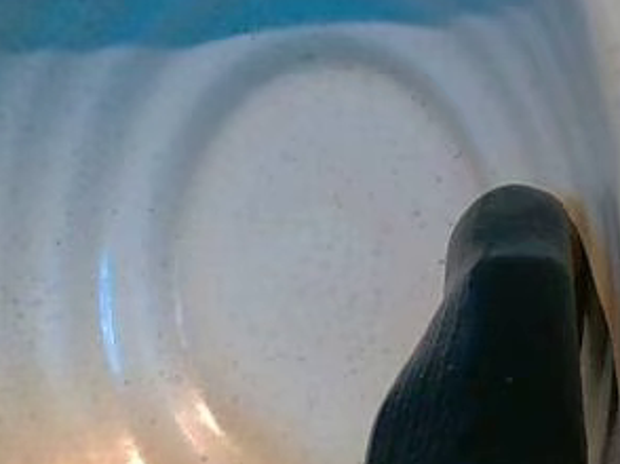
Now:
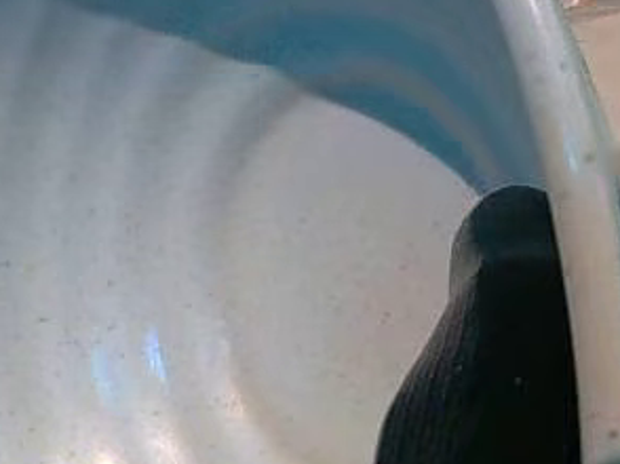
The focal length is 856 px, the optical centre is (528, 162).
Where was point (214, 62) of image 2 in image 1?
moved
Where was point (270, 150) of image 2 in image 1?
moved
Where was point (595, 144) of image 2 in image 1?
moved
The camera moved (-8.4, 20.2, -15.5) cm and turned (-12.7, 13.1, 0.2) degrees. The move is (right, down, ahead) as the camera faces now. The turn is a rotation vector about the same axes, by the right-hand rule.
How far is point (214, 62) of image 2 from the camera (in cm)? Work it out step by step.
Same point in image 1: it moved, so can't triangulate
Depth ≈ 14.6 cm
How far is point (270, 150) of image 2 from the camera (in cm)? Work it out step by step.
Same point in image 1: it moved, so can't triangulate
Depth ≈ 14.4 cm
